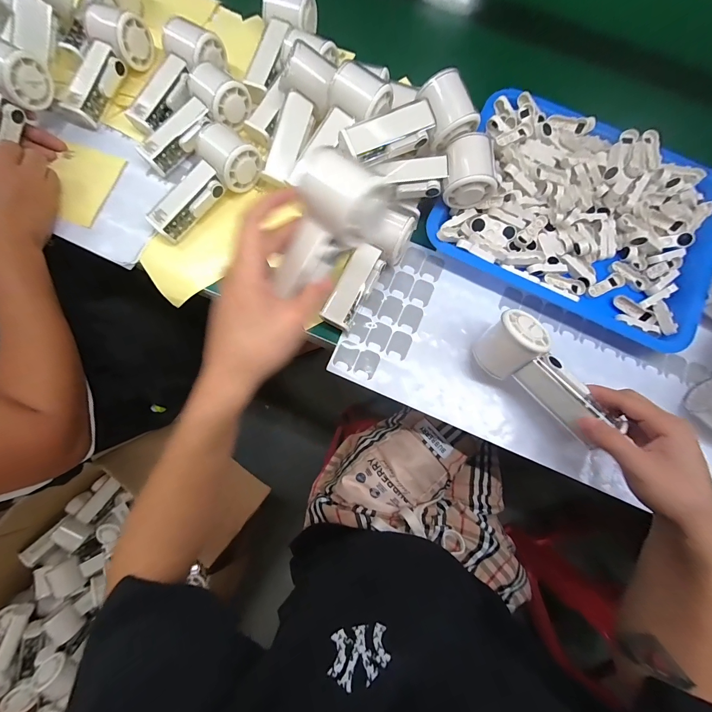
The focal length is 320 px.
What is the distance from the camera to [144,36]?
0.43 metres

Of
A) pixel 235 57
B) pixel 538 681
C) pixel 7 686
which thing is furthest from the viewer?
pixel 7 686

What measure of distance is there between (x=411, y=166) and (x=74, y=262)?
0.50m

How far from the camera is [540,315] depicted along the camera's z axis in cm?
40.5

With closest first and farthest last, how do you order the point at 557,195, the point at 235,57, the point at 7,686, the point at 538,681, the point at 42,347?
the point at 538,681 → the point at 42,347 → the point at 557,195 → the point at 235,57 → the point at 7,686

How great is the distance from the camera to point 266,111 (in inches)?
16.26

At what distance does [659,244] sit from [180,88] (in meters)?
0.64

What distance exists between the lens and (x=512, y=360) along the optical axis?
340 mm

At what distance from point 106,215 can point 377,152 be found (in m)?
0.35

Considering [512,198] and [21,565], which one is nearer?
[512,198]

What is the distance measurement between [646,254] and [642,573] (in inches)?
14.31

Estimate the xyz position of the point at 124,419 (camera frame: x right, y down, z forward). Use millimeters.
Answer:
(-374, 103, 524)

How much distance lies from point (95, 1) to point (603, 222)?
722mm

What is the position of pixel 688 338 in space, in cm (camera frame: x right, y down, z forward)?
(38.1, -2.0, 37.1)

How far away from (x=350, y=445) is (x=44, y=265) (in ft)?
1.55

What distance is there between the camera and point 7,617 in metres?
0.69

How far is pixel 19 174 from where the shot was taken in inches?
14.10

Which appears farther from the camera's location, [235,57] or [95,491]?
[95,491]

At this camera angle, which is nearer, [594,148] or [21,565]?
[594,148]

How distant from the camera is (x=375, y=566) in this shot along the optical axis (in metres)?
0.41

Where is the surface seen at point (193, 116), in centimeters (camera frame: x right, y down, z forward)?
(-20.4, -29.9, 40.6)

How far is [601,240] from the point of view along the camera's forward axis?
40.8cm

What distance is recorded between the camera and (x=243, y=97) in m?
0.41
